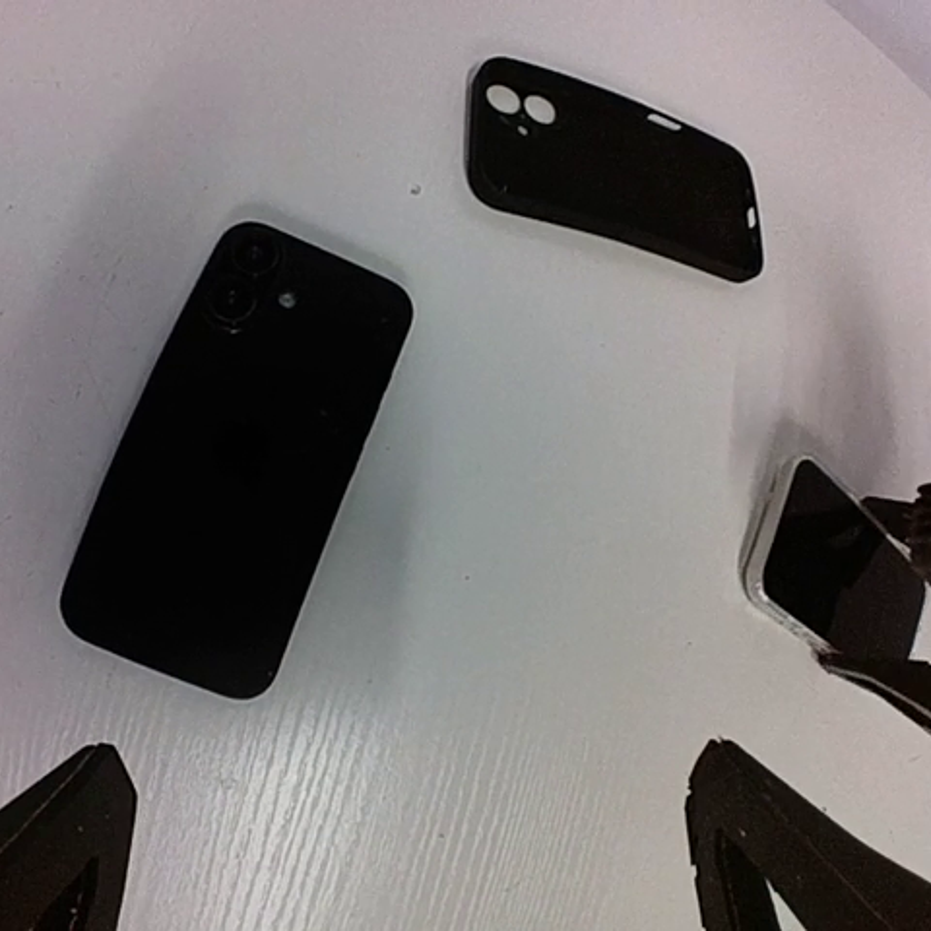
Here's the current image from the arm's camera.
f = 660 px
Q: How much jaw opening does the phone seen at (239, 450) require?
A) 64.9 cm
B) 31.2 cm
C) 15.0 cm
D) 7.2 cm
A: D
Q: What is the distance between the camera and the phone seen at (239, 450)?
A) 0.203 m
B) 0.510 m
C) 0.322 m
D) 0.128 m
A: A
